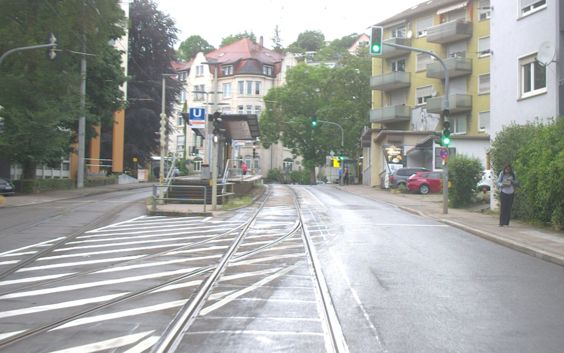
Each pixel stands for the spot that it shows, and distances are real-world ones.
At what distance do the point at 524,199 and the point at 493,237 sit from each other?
22.6 ft

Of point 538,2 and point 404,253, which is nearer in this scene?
point 404,253

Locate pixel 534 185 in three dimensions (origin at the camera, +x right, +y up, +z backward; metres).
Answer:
(7.15, -0.25, -30.43)

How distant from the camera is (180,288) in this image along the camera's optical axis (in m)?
13.5

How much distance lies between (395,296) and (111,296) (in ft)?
11.4

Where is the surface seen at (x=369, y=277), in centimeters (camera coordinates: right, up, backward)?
(126, -144, -1550)

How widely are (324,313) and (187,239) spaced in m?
11.0

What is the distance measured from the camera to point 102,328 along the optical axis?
32.6 ft

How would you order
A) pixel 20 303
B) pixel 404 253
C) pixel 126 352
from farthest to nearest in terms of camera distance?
pixel 404 253
pixel 20 303
pixel 126 352

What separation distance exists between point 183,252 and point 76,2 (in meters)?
37.1

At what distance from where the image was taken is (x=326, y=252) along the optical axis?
19.4 meters

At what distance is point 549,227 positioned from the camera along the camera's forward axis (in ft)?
91.1

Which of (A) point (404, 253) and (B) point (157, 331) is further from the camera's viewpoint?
(A) point (404, 253)

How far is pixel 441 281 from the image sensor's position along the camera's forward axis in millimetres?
15050

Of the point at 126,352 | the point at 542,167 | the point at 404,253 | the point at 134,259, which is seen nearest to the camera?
the point at 126,352

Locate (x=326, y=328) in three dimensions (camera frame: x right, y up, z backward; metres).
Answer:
(0.43, -1.46, -10.35)

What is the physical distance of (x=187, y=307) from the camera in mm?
11610

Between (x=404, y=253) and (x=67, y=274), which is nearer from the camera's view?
(x=67, y=274)

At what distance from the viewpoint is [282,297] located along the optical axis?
12.7 metres

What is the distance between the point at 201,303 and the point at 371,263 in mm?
5957

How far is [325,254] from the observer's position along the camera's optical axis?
19257 mm

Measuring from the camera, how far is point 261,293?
1323 cm

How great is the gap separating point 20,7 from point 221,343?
45.3 m
